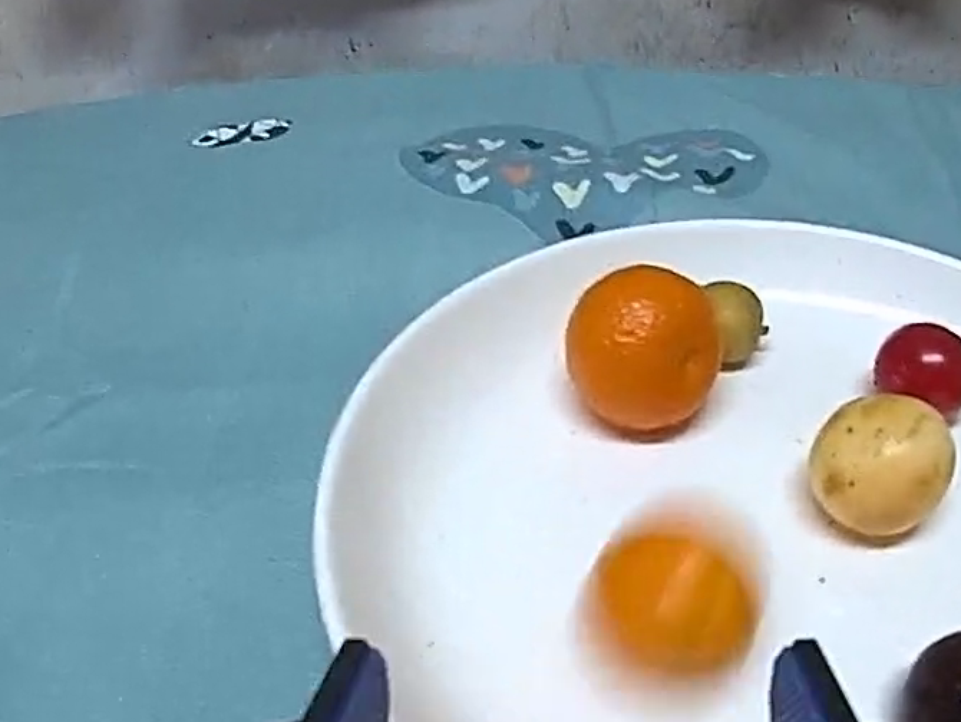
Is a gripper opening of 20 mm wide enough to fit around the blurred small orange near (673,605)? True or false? False
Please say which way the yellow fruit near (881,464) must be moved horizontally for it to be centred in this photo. Left
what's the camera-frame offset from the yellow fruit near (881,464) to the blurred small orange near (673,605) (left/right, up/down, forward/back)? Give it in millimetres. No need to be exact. 57 mm to the left; 27 mm down; 37 mm back
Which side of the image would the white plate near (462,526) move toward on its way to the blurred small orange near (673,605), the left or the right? Right
